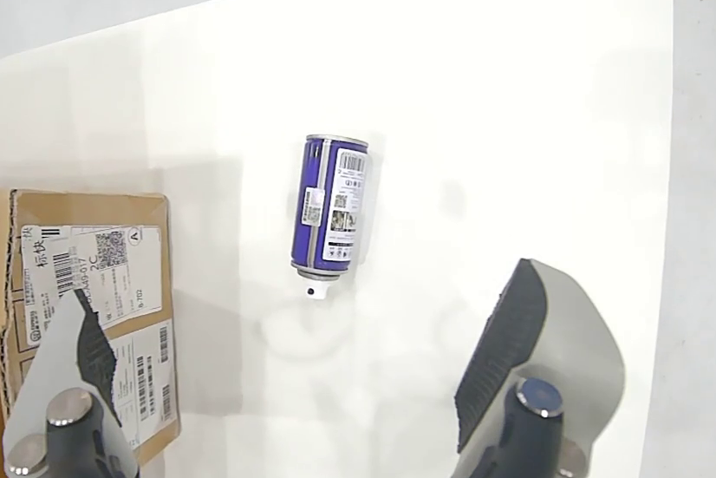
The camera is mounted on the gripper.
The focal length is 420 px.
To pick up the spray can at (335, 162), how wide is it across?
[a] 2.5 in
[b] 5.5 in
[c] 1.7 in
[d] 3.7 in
c
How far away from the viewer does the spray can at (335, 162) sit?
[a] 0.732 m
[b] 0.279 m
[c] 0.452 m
b
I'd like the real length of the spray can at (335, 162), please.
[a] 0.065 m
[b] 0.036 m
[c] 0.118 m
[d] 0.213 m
c
